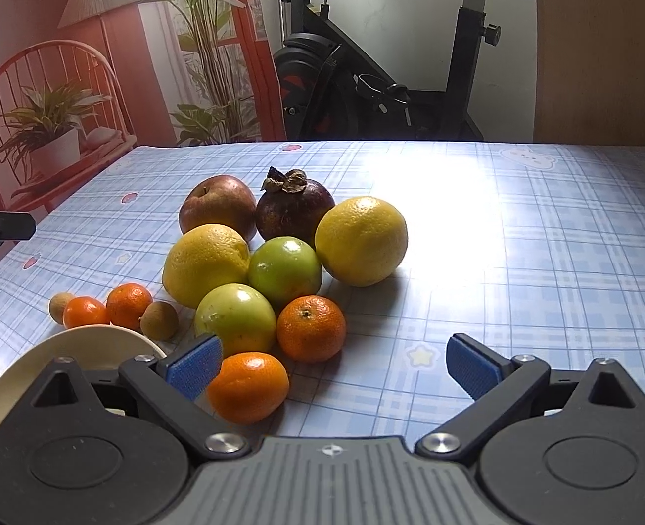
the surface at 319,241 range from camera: 22.7 centimeters.
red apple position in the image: 217,209
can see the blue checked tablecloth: Yes.
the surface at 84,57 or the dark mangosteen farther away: The surface at 84,57.
